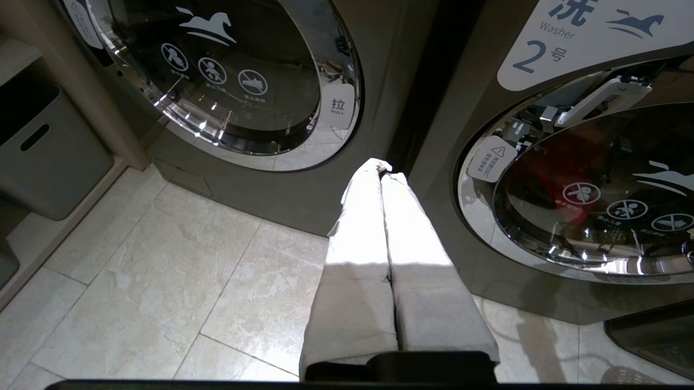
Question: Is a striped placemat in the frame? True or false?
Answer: false

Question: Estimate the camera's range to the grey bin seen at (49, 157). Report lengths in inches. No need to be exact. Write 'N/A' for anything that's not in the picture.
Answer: 37

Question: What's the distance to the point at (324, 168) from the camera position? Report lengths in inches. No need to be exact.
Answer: 31

